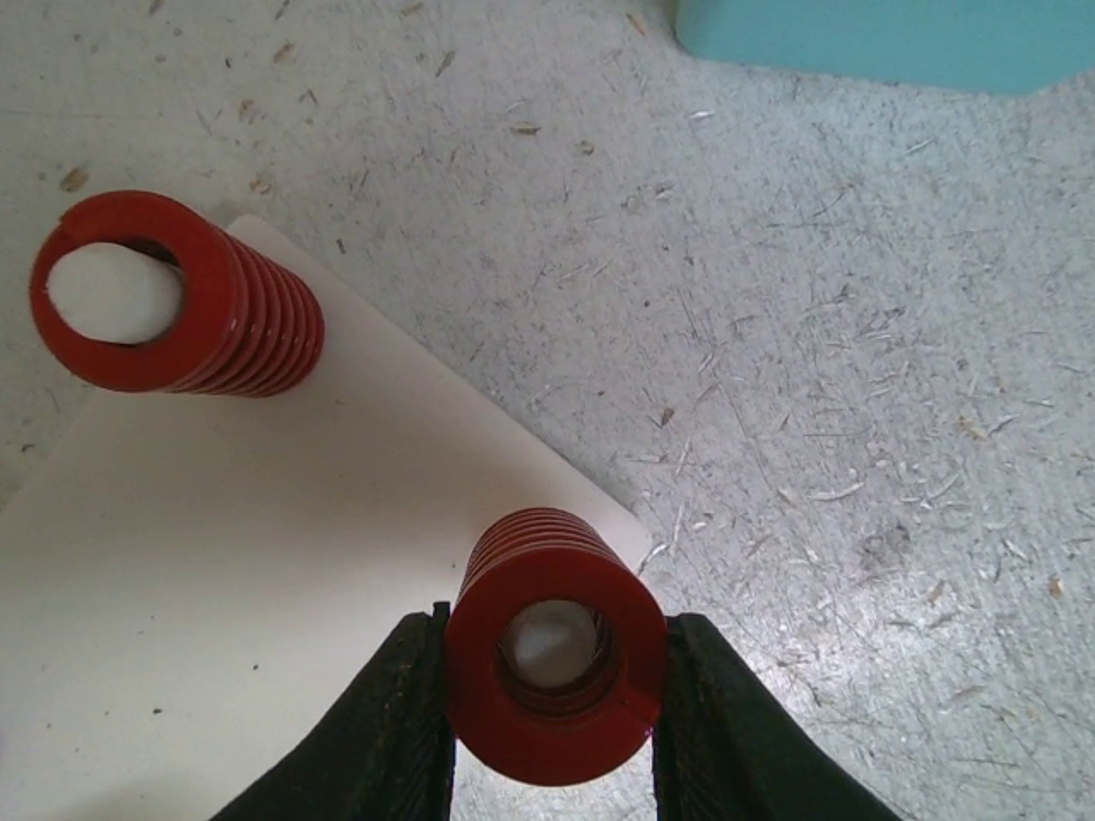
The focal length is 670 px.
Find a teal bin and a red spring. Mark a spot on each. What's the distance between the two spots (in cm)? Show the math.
Teal bin: pixel (1005, 47), depth ≈ 14.2 cm
Red spring: pixel (245, 337), depth ≈ 11.3 cm
Difference in the image plane ≈ 16.4 cm
Depth difference = 14.2 − 11.3 = 2.9 cm
Straight-line distance = √(difference in the image plane² + depth difference²) = √(16.4² + 2.9²) = 16.7 cm
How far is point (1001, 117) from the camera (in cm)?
16.8
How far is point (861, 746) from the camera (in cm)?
17.2
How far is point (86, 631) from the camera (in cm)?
15.7
